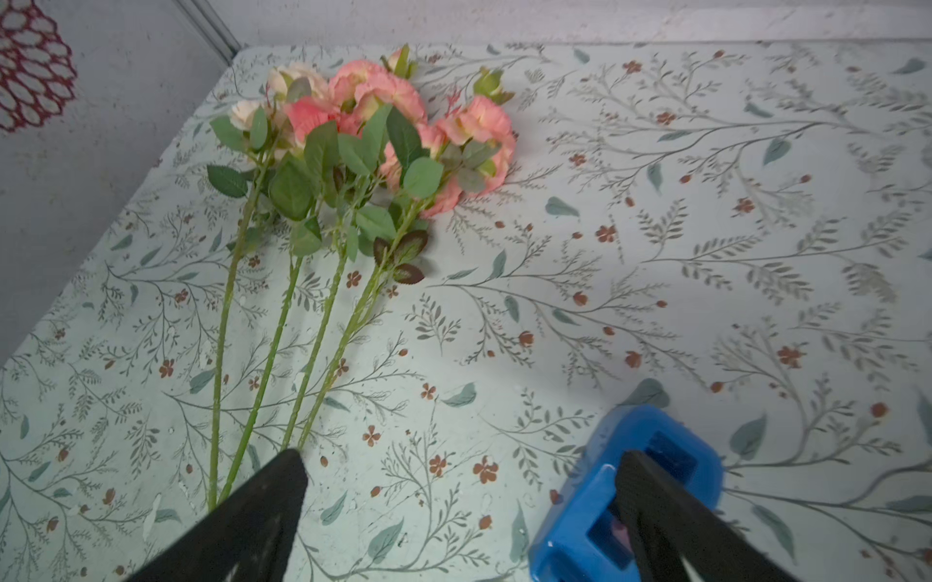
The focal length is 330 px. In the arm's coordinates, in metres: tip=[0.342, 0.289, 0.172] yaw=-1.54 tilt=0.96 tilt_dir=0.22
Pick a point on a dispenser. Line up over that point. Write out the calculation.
Dispenser: at (580, 514)
Going straight down, the gripper lands at: (518, 467)
Error right in the image ≈ 0.036 m
Error up in the image ≈ -0.021 m
Image right, in the arm's axes = (cos(yaw), sin(yaw)) = (cos(-1.54), sin(-1.54)) = (0.031, -1.000)
Image up, in the arm's axes = (-sin(yaw), cos(yaw)) = (1.000, 0.031)
Move = error right * image right + error up * image up = 0.036 * (0.031, -1.000) + (-0.021) * (1.000, 0.031) = (-0.020, -0.037) m
Target = tip + move = (0.342, 0.289) + (-0.020, -0.037) = (0.322, 0.252) m
Distance to move = sqrt((-0.020)^2 + (-0.037)^2) = 0.042 m
Lined up already (within 0.02 m)? 0.042 >= 0.02, so no
